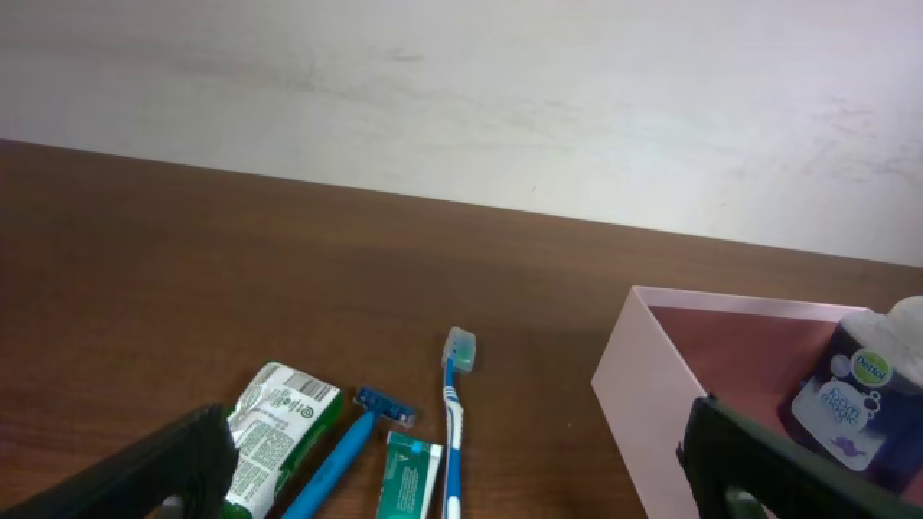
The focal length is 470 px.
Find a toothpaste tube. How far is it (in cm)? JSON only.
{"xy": [414, 456], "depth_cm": 27.1}
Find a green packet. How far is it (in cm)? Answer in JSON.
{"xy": [290, 404], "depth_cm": 26.2}
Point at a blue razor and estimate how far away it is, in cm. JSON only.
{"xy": [380, 404], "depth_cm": 30.0}
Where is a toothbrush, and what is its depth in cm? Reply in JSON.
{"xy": [459, 343], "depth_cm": 36.0}
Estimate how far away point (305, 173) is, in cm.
61.0
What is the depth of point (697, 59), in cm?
54.8
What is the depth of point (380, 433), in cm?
29.3
